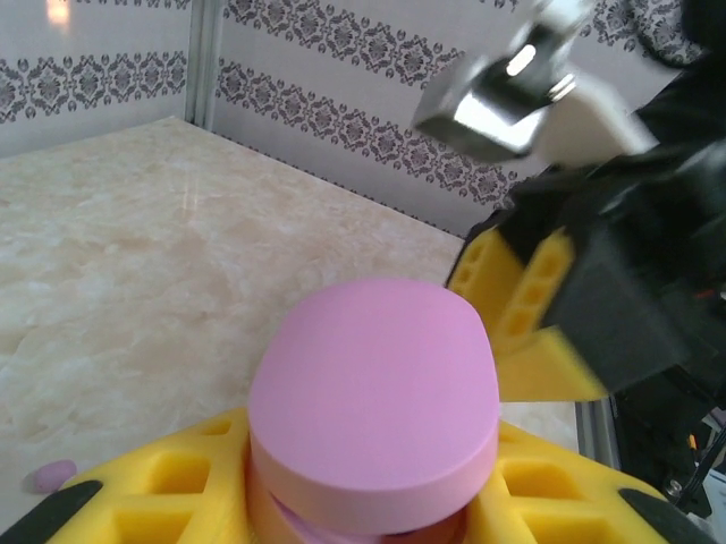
Of point (226, 108) and the case located at (376, 397), is the latter farther from the camera? -> no
Let me know the depth of point (433, 248). -> Depth: 64.2 centimeters.
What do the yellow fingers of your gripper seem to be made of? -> Yellow plastic or rubber
distance camera point (531, 459) -> Depth: 7.0 centimeters.
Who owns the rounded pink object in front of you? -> I can't tell who owns it from this photo.
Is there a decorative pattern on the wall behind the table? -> Yes, the wall has bands of dark ornamental pattern.
What's the range from the camera to point (354, 314)? -> The camera is 8.2 centimeters from point (354, 314).
